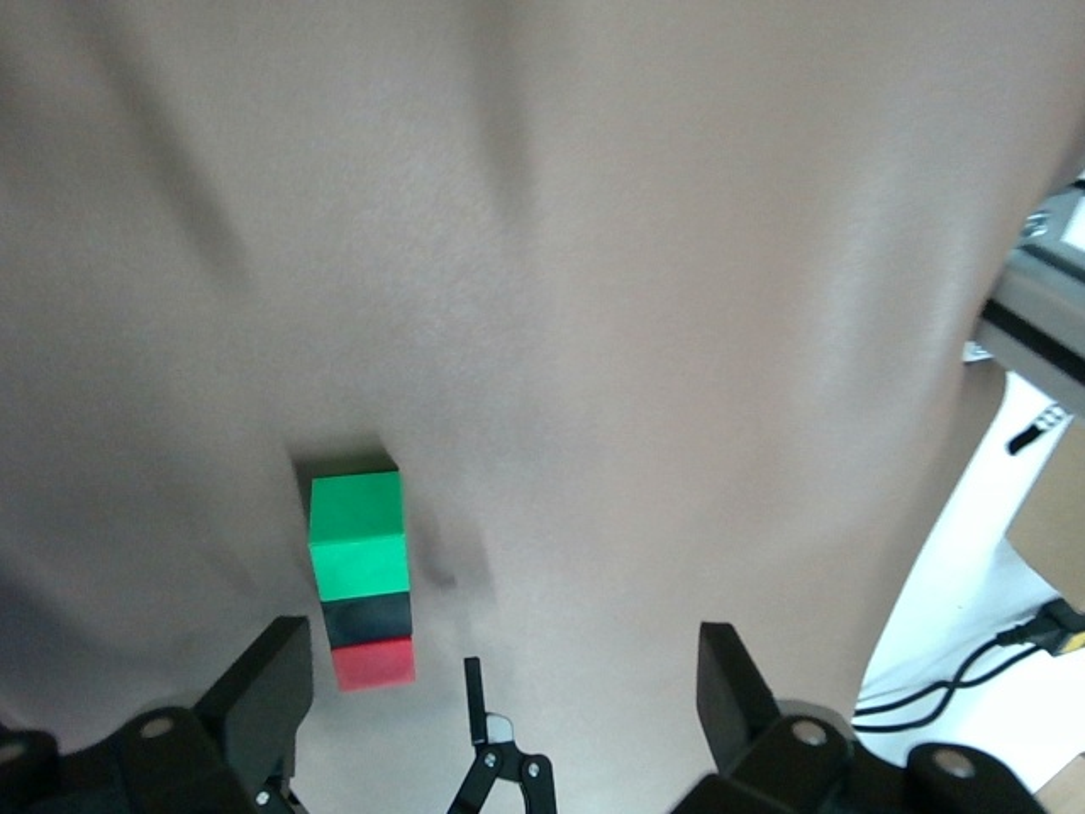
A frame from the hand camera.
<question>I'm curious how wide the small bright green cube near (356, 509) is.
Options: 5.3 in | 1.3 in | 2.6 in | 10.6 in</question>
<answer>1.3 in</answer>
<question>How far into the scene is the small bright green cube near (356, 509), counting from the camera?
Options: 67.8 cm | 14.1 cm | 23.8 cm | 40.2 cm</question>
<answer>23.8 cm</answer>
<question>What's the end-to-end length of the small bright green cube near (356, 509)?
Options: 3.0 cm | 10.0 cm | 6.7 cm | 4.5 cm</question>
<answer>4.5 cm</answer>
